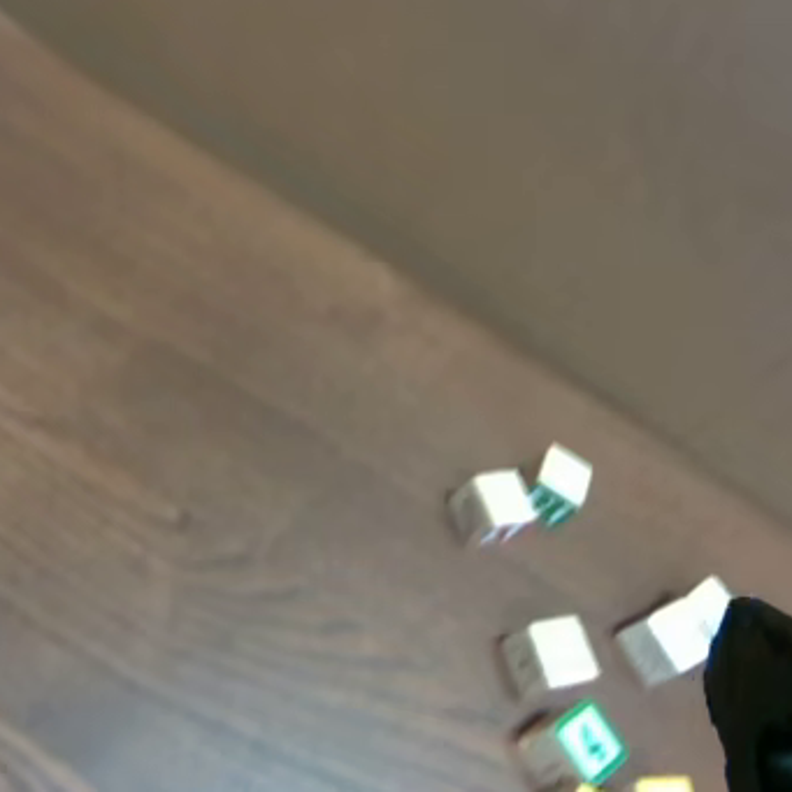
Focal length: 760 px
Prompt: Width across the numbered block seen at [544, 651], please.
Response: Around 43 mm.

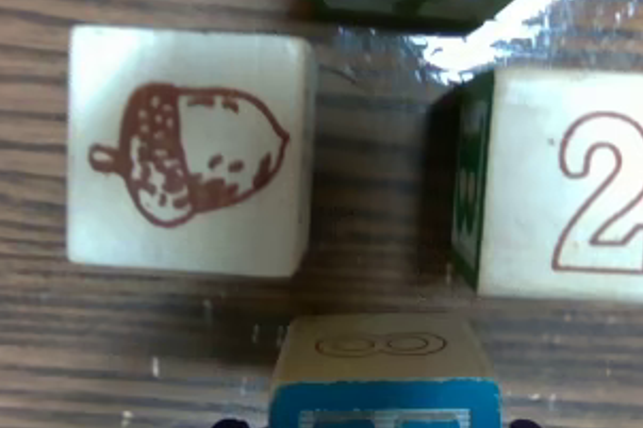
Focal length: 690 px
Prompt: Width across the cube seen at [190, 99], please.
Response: Around 30 mm.

